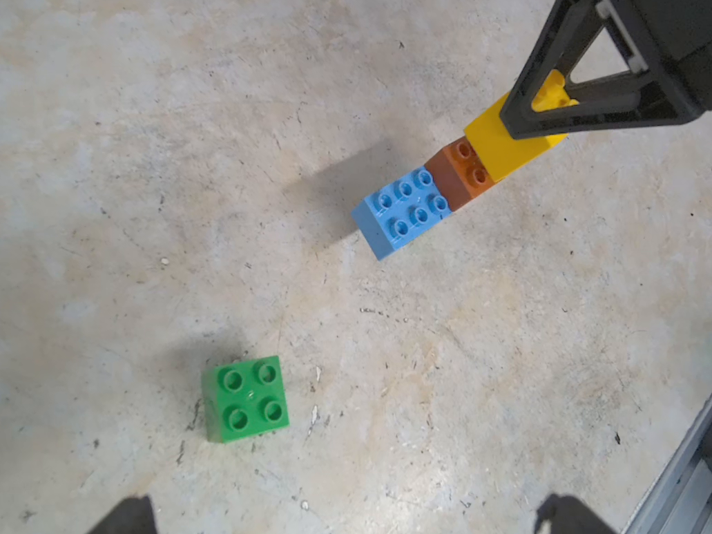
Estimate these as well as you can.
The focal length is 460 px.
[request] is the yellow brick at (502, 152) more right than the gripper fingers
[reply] Yes.
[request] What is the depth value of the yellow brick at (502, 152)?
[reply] 234 mm.
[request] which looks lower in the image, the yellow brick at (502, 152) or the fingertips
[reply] The fingertips.
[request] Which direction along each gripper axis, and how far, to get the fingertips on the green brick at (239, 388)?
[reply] Left: 44 mm, down: 60 mm and forward: 98 mm.
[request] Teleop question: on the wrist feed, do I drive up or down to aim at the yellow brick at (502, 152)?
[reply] Up.
